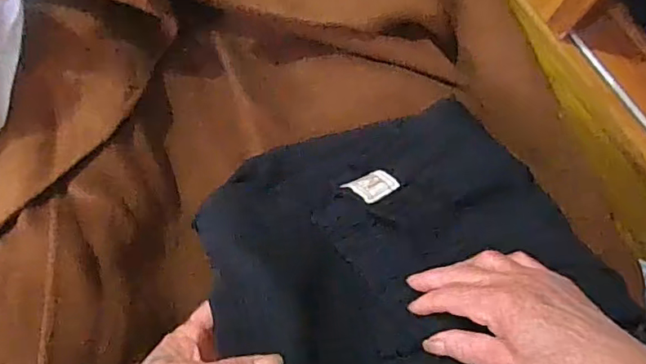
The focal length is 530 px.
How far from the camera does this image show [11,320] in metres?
0.366

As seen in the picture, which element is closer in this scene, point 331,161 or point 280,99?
point 331,161

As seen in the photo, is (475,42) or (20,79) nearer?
(20,79)

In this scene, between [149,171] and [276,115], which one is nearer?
[149,171]

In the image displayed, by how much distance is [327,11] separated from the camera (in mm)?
514

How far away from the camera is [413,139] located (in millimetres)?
462

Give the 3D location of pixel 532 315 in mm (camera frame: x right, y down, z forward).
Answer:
(119, 77, 307)

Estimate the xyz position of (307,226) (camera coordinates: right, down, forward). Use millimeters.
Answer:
(-14, 37, 439)

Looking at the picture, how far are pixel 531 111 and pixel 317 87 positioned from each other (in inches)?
8.91

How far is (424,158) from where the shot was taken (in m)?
0.450

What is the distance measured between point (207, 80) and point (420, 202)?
259 millimetres

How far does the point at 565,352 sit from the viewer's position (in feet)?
0.969

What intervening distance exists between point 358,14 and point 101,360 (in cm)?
37.6

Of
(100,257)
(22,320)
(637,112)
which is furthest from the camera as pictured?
(637,112)

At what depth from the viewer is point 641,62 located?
1.774 ft

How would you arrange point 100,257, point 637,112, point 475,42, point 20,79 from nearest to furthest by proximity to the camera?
point 100,257
point 20,79
point 637,112
point 475,42

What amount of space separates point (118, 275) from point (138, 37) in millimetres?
234

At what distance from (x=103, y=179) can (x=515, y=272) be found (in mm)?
332

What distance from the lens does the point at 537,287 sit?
0.322 metres

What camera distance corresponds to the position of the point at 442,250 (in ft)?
1.319

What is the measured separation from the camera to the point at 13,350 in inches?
13.95

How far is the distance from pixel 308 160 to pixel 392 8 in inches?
6.65

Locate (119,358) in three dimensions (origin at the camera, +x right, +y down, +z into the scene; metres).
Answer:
(-0.157, 0.136, 0.398)
